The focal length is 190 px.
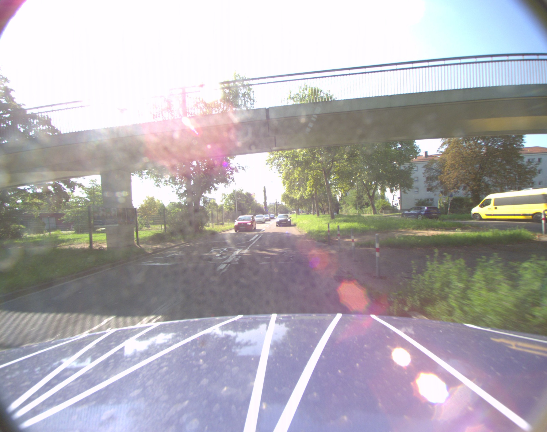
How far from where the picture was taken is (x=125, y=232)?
386 inches

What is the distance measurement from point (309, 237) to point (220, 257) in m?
7.80

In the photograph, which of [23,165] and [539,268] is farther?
[23,165]

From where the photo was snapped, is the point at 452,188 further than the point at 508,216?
Yes

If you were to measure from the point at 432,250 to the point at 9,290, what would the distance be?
37.8ft

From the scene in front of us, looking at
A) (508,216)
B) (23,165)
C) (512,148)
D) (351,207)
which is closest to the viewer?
(23,165)

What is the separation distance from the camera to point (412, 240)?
954 cm

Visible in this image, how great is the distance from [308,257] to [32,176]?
1369 centimetres

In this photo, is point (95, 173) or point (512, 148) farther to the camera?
point (512, 148)

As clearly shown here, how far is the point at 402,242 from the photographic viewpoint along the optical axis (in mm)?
9326

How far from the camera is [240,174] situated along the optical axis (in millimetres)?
17951

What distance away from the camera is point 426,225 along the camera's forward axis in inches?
485

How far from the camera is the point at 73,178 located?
32.8 ft

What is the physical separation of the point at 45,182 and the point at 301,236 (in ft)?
54.3

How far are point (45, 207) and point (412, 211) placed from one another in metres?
64.2

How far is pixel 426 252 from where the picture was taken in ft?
22.2

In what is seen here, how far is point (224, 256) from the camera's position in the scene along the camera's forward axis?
7.71 meters

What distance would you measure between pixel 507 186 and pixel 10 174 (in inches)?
1677

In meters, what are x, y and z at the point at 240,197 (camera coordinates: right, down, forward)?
(-8.44, -5.08, 47.97)

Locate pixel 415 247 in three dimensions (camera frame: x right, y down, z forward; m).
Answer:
(5.39, 1.13, 7.34)

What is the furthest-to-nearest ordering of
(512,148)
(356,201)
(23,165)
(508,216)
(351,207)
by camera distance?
(351,207) > (356,201) > (512,148) > (508,216) > (23,165)

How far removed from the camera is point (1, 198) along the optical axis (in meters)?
13.6

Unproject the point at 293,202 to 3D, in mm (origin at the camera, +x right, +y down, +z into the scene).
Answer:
(7240, -5961, 74658)
